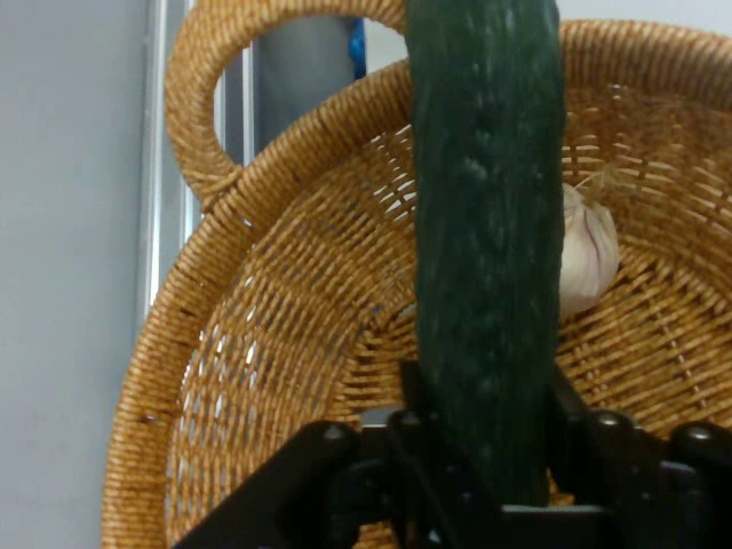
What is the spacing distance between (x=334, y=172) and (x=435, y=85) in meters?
0.112

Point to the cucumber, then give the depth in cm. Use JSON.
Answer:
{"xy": [486, 206], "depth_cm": 13.6}

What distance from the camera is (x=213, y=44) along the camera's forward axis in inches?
7.85

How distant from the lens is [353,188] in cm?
24.9

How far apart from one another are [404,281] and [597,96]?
94 mm

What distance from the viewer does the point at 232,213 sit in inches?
9.48

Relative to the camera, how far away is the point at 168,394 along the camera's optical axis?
0.251 metres

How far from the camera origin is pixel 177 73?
0.686 ft

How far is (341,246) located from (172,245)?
20.2 centimetres

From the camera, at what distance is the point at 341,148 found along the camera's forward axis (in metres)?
0.239

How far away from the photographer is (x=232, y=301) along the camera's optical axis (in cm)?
25.6

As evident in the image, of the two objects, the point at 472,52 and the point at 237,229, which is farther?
the point at 237,229

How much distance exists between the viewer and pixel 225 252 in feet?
0.814

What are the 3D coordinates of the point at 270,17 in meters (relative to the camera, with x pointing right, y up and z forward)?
(-0.027, 0.071, 0.193)

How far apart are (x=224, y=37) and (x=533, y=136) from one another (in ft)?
0.343

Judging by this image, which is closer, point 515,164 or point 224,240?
point 515,164

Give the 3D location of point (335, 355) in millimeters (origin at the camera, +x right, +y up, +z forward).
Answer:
(-12, -32, 267)

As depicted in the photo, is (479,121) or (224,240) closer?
(479,121)
